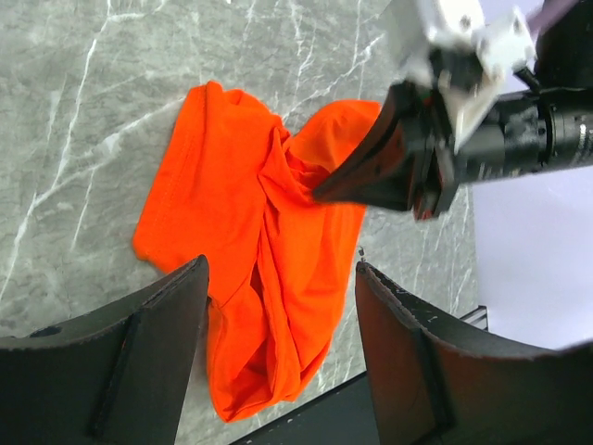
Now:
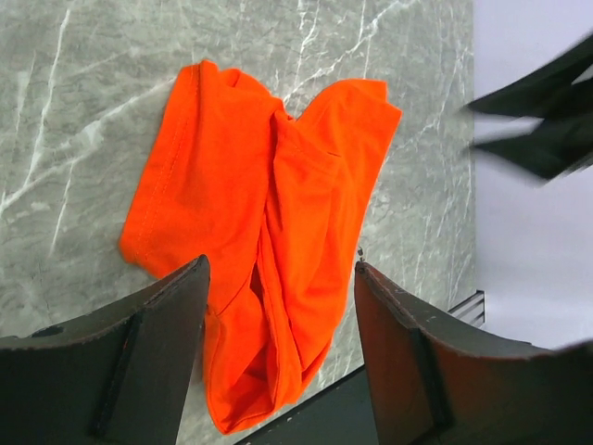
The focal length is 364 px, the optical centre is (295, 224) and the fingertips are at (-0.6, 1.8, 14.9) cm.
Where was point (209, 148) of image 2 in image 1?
[213, 159]
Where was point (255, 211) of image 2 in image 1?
[255, 216]
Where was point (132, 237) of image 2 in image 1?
[143, 237]
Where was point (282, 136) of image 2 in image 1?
[280, 150]
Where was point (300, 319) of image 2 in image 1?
[298, 318]
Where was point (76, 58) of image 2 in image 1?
[100, 80]
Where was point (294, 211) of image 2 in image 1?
[291, 218]
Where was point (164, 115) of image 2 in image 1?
[174, 129]
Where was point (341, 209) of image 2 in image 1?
[337, 218]
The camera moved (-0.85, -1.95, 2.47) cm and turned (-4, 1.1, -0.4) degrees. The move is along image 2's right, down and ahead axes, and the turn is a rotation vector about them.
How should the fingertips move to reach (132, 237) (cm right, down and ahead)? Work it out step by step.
In image 1: (143, 237)
Lens distortion: small
Corrected for the turn = (143, 237) rotated by (4, -1.1, 0.4) degrees = (135, 210)
Parallax in y = 210 - 237 = -27 px
Pixels from centre = 210 - 224 = -14 px
Depth = (focal length * move down - pixels from centre * move ahead) / parallax = (364 * (-1.95) - (-14) * 2.47) / (-27) = (-709.8 - (-34.58)) / (-27) = -675.22 / (-27) = 25.0 cm
Right of the camera = (x - centre x) * depth / focal length = (132 - 295) * 25.0 / 364 = -11.2 cm
Down from the camera = (y - centre y) * depth / focal length = (237 - 224) * 25.0 / 364 = 0.9 cm
Offset = (right, down, depth) - fingertips = (-11.2, 0.9, 25.0) - (-0.6, 1.8, 14.9) = (-10.6, -0.9, 10.1) cm
Between the fingers? no
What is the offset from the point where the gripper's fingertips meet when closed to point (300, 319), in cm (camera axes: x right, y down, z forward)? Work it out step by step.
In image 1: (298, 318)
Lens distortion: small
Corrected for the turn = (298, 318) rotated by (4, -1.1, 0.4) degrees = (290, 291)
Parallax in y = 291 - 319 = -28 px
Pixels from centre = 291 - 224 = 67 px
Depth = (focal length * move down - pixels from centre * move ahead) / parallax = (364 * (-1.95) - 67 * 2.47) / (-28) = (-709.8 - 165.49) / (-28) = -875.29 / (-28) = 31.3 cm
Right of the camera = (x - centre x) * depth / focal length = (300 - 295) * 31.3 / 364 = 0.4 cm
Down from the camera = (y - centre y) * depth / focal length = (319 - 224) * 31.3 / 364 = 8.2 cm
Offset = (right, down, depth) - fingertips = (0.4, 8.2, 31.3) - (-0.6, 1.8, 14.9) = (1.0, 6.4, 16.4) cm
Between the fingers? no
